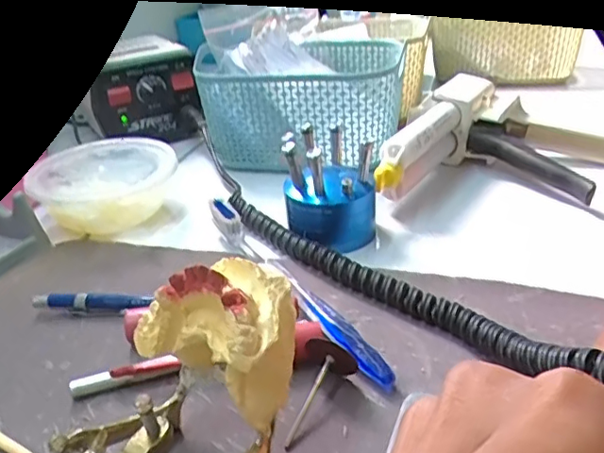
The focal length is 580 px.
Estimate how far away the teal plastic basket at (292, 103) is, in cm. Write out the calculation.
Edge pixels: (199, 100), (401, 94)
Real span parallel to the image plane ≈ 17.6 cm
Span in the image = √((401 - 199)² + (100 - 94)²) = 202 px
Depth = focal length × real span / span in the image = 580 × 17.6 / 202 = 50.5 cm
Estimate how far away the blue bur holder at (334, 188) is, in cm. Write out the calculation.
Edge pixels: (337, 124), (337, 251)
Real span parallel to the image plane ≈ 8.1 cm
Span in the image = 251 - 124 = 127 px
Depth = focal length × real span / span in the image = 580 × 8.1 / 127 = 37.0 cm
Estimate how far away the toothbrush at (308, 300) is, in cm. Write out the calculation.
Edge pixels: (209, 204), (395, 386)
Real span parallel to the image plane ≈ 14.4 cm
Span in the image = √((395 - 209)² + (386 - 204)²) = 260 px
Depth = focal length × real span / span in the image = 580 × 14.4 / 260 = 32.1 cm
